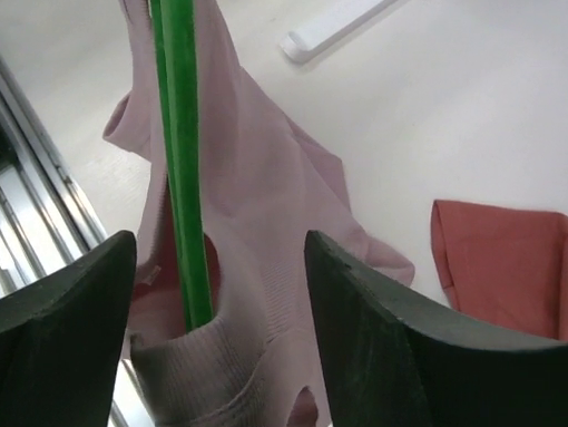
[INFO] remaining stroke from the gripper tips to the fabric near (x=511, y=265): 0.11 m
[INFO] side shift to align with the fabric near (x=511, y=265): 0.25 m right
